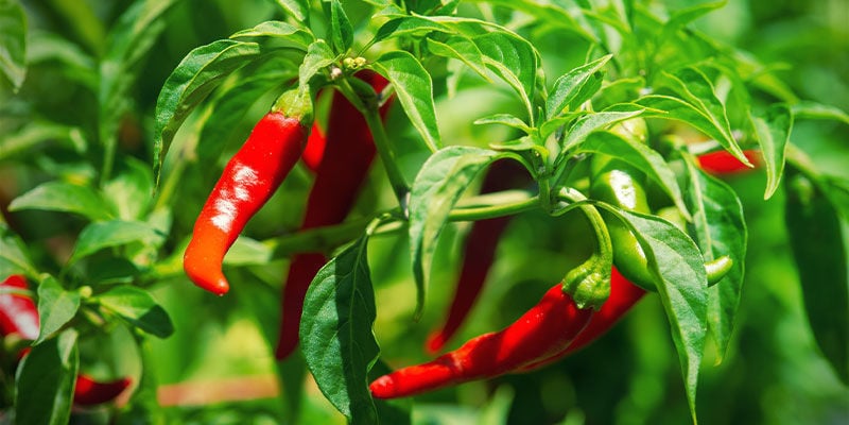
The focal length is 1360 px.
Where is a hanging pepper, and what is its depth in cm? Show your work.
Pixel: (330, 198)
Endpoints: (277, 357), (370, 70)
Size in pixels = √((370 − 277)² + (357 − 70)²) = 302 px
Physical size ≈ 12.8 cm
Distance from the camera = focal length × physical size / size in pixels = 1360 × 12.8 / 302 = 57.6 cm
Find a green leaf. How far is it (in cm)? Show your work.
Pixel: (715, 244)
Endpoints: (690, 157), (722, 359)
Size in pixels = √((722 − 690)² + (359 − 157)²) = 205 px
Physical size ≈ 7.5 cm
Distance from the camera = focal length × physical size / size in pixels = 1360 × 7.5 / 205 = 49.8 cm
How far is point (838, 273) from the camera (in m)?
0.571
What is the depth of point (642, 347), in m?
0.763
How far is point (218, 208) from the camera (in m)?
0.459
